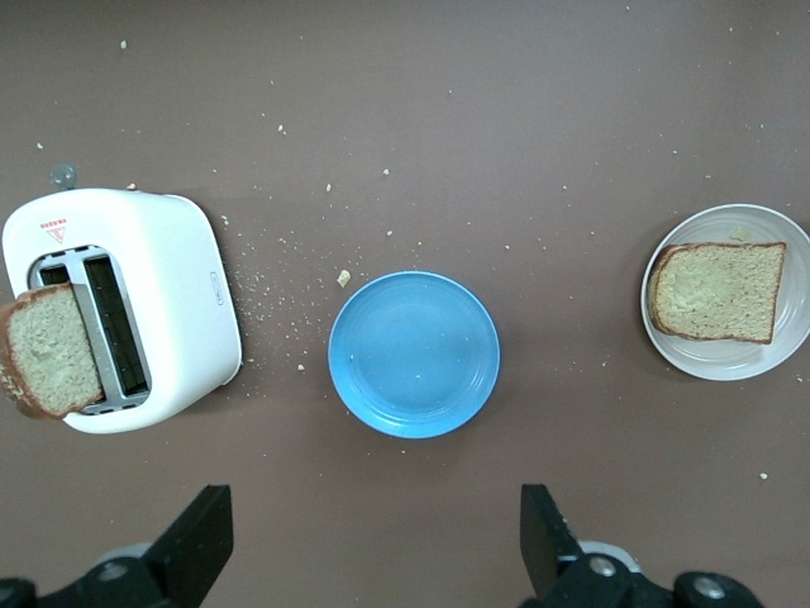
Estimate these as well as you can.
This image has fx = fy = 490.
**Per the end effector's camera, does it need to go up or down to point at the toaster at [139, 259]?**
up

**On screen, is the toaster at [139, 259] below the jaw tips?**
no

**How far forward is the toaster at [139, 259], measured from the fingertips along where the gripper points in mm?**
269mm

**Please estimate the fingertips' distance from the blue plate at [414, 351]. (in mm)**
420mm

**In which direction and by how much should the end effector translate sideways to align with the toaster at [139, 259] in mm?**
226mm to the left

